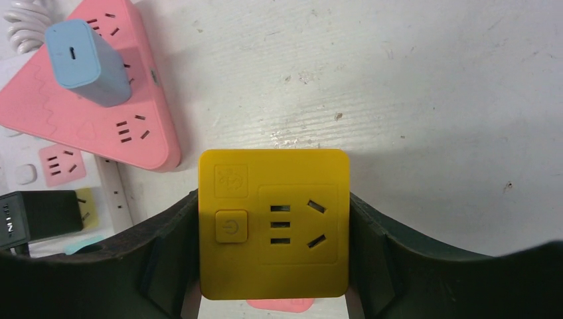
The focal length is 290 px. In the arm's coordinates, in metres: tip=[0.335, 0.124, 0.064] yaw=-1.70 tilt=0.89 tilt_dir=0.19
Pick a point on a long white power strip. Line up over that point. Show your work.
Long white power strip: pixel (44, 165)
Where the gripper would land: (273, 194)
Gap right in the picture ≈ -0.209 m
Gap up in the picture ≈ 0.009 m
Picture right, in the arm's axes = (cos(yaw), sin(yaw)) = (cos(-1.70), sin(-1.70)) = (-0.129, -0.992)
Picture up, in the arm's axes = (-sin(yaw), cos(yaw)) = (0.992, -0.129)
Move = gap right × picture right + gap up × picture up = -0.209 × (-0.129, -0.992) + 0.009 × (0.992, -0.129) = (0.036, 0.206) m
Target = tip + move = (0.335, 0.124) + (0.036, 0.206) = (0.371, 0.330) m
Distance to move = √(0.036² + 0.206²) = 0.209 m
Lined up to begin with (within 0.02 m)? 0.209 ≥ 0.02, so no
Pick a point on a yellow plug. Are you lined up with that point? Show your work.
Yellow plug: pixel (274, 192)
Where the gripper would land: (273, 194)
Gap right in the picture ≈ 0.015 m
Gap up in the picture ≈ 0.008 m
Picture right, in the arm's axes = (cos(yaw), sin(yaw)) = (cos(-1.70), sin(-1.70)) = (-0.129, -0.992)
Picture up, in the arm's axes = (-sin(yaw), cos(yaw)) = (0.992, -0.129)
Move = gap right × picture right + gap up × picture up = 0.015 × (-0.129, -0.992) + 0.008 × (0.992, -0.129) = (0.006, -0.016) m
Target = tip + move = (0.335, 0.124) + (0.006, -0.016) = (0.341, 0.108) m
Distance to move = √(0.006² + (-0.016)²) = 0.017 m
Lined up (within 0.02 m)? 0.017 < 0.02, so yes
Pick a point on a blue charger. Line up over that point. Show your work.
Blue charger: pixel (87, 62)
Where the gripper would land: (273, 194)
Gap right in the picture ≈ -0.115 m
Gap up in the picture ≈ 0.075 m
Picture right, in the arm's axes = (cos(yaw), sin(yaw)) = (cos(-1.70), sin(-1.70)) = (-0.129, -0.992)
Picture up, in the arm's axes = (-sin(yaw), cos(yaw)) = (0.992, -0.129)
Move = gap right × picture right + gap up × picture up = -0.115 × (-0.129, -0.992) + 0.075 × (0.992, -0.129) = (0.089, 0.104) m
Target = tip + move = (0.335, 0.124) + (0.089, 0.104) = (0.424, 0.228) m
Distance to move = √(0.089² + 0.104²) = 0.137 m
Lined up to begin with (within 0.02 m)? 0.137 ≥ 0.02, so no
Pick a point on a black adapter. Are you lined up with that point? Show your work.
Black adapter: pixel (40, 212)
Where the gripper would land: (273, 194)
Gap right in the picture ≈ -0.169 m
Gap up in the picture ≈ -0.021 m
Picture right, in the arm's axes = (cos(yaw), sin(yaw)) = (cos(-1.70), sin(-1.70)) = (-0.129, -0.992)
Picture up, in the arm's axes = (-sin(yaw), cos(yaw)) = (0.992, -0.129)
Move = gap right × picture right + gap up × picture up = -0.169 × (-0.129, -0.992) + (-0.021) × (0.992, -0.129) = (0.001, 0.170) m
Target = tip + move = (0.335, 0.124) + (0.001, 0.170) = (0.336, 0.294) m
Distance to move = √(0.001² + 0.170²) = 0.170 m
Lined up (within 0.02 m)? 0.170 ≥ 0.02, so no
